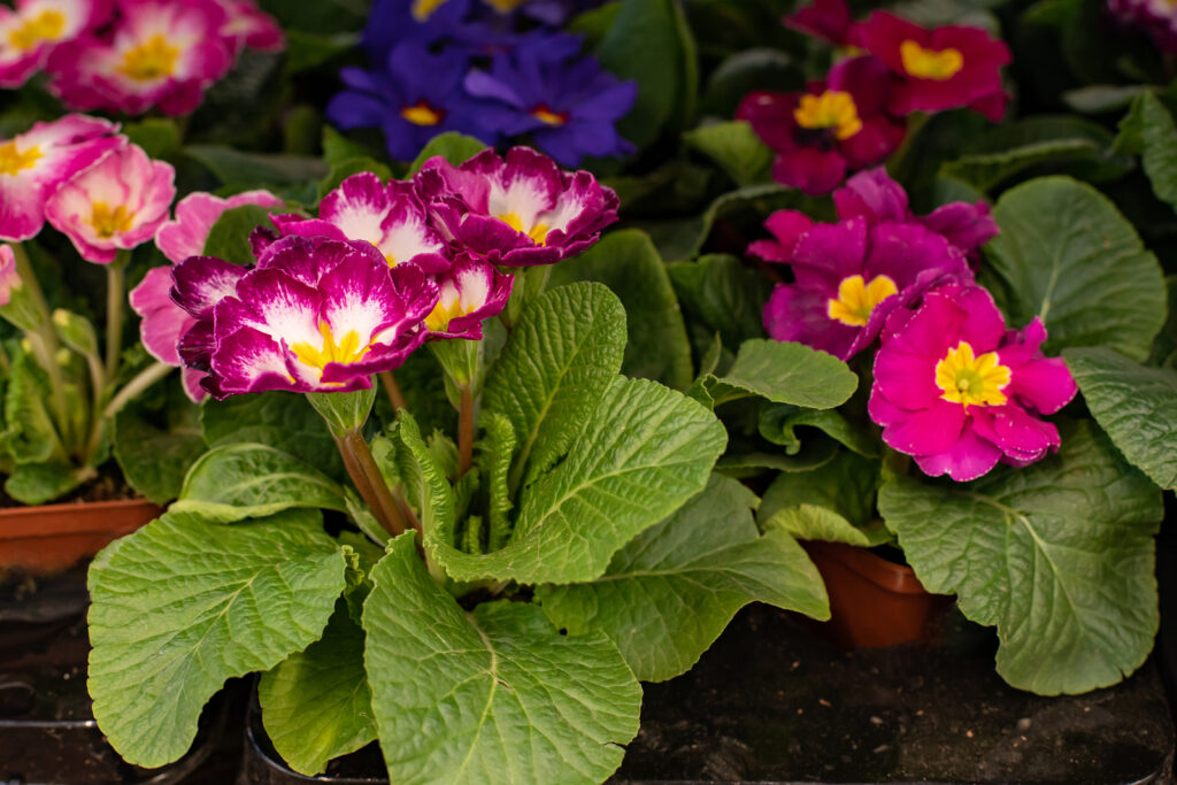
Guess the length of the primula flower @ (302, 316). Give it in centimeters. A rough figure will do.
6 cm
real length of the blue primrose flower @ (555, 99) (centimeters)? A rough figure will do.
6 cm
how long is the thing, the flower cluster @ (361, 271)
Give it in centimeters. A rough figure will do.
12 cm
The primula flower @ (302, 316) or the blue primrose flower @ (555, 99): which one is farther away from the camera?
the blue primrose flower
